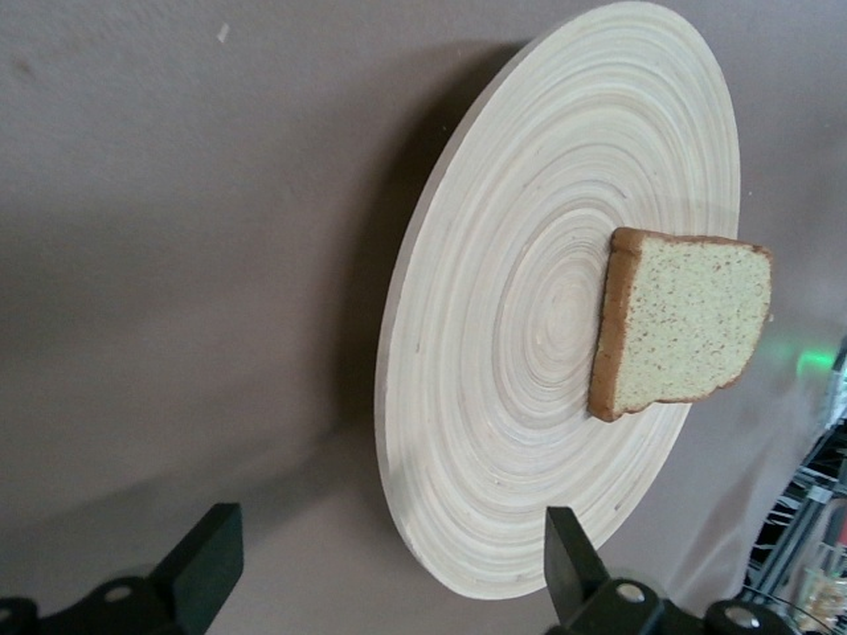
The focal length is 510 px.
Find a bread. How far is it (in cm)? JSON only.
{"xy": [686, 303], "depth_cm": 31.4}
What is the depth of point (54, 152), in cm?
12.9
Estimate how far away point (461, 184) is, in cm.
17.7
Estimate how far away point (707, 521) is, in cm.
66.6
